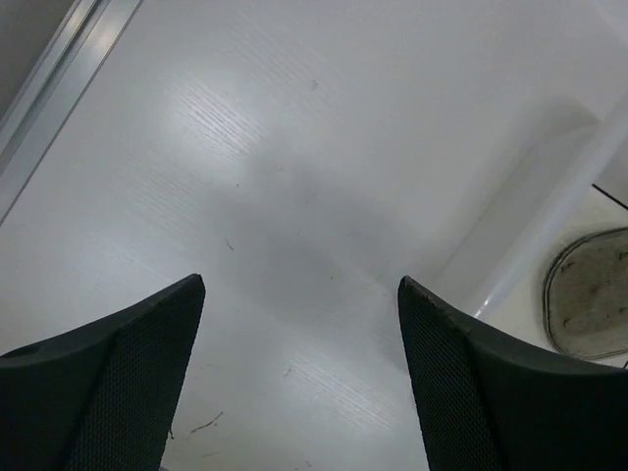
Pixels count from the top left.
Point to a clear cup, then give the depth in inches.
can't see any clear cup
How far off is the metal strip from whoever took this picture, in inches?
13.1
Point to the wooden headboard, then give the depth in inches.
not found
